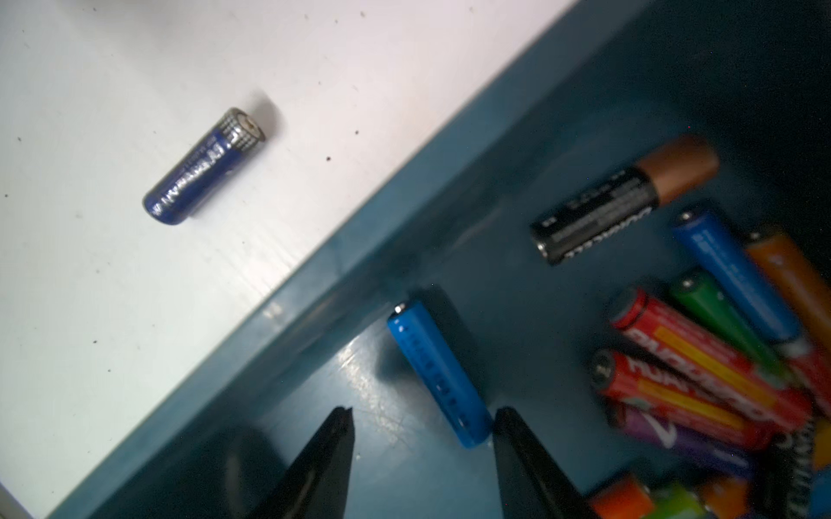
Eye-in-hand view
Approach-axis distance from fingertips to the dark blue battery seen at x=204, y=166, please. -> Around 1.5 in to go.
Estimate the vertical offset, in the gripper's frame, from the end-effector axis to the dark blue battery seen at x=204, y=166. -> Move 2.8 in up.
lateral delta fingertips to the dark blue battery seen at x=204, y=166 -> That's 2.9 in left.
